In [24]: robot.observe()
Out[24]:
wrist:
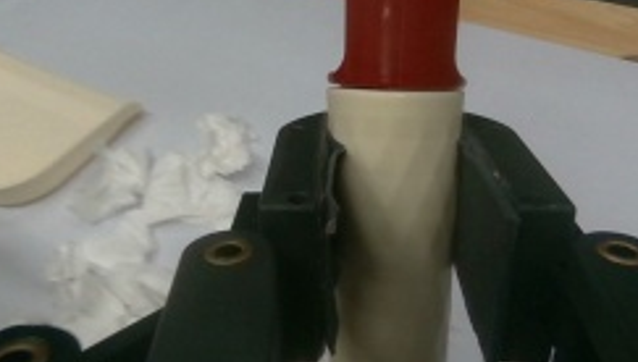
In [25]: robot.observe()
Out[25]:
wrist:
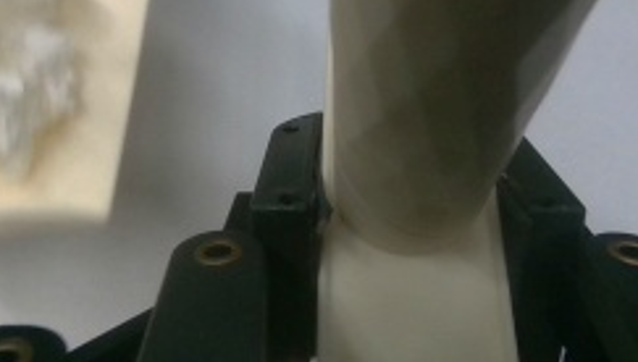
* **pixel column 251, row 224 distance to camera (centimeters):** 8.2
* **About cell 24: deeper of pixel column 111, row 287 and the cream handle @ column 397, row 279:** pixel column 111, row 287
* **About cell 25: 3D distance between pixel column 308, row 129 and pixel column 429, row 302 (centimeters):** 4.3
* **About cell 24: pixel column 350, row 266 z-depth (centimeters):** 9.5
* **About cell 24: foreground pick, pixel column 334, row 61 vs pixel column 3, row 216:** pixel column 3, row 216
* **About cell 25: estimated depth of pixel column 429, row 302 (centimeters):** 7.7
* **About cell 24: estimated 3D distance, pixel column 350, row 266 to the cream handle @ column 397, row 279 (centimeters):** 0.8
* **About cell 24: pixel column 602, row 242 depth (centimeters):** 7.2
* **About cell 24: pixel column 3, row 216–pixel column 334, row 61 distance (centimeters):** 22.5
